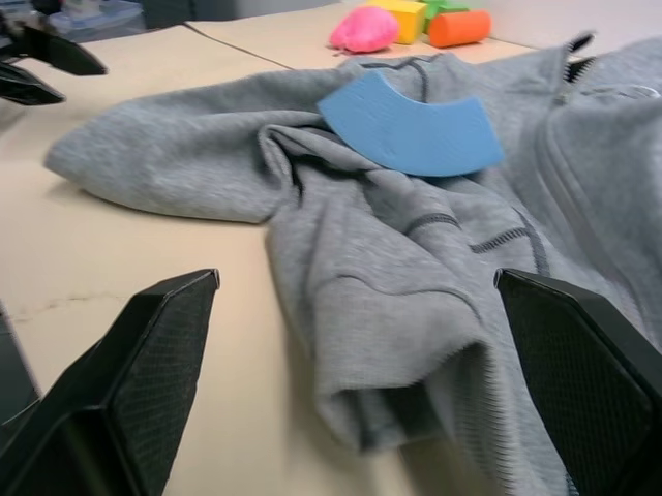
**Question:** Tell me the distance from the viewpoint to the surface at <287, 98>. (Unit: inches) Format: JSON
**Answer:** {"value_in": 13.2}

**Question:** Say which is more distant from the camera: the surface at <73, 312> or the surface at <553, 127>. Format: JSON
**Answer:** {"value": "surface at <553, 127>"}

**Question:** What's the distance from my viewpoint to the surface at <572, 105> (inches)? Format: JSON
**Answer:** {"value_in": 12.5}

